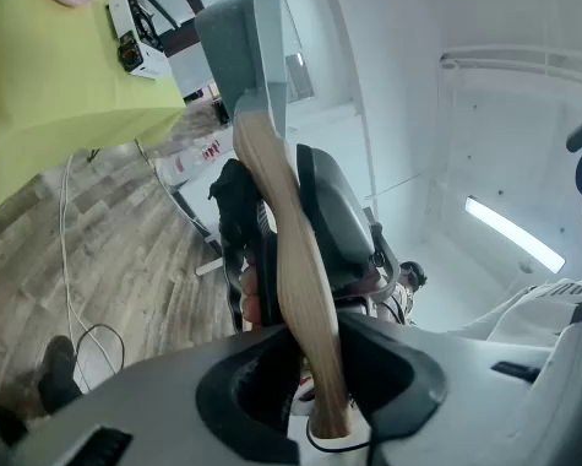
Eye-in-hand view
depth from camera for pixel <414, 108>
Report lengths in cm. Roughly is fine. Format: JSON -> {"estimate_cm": 172}
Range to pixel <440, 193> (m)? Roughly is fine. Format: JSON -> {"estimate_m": 2.36}
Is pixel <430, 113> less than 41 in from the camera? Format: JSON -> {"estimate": false}
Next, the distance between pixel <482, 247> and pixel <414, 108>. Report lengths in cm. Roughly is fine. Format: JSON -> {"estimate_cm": 229}
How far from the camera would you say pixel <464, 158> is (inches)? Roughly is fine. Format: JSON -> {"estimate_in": 69}
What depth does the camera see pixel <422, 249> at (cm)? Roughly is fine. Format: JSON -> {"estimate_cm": 304}
